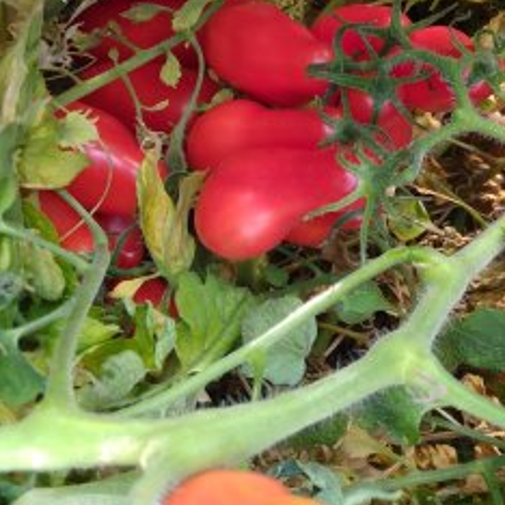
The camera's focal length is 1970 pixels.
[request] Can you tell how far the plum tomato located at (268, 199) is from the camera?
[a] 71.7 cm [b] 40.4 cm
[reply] a
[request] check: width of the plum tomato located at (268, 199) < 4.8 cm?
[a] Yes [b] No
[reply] a
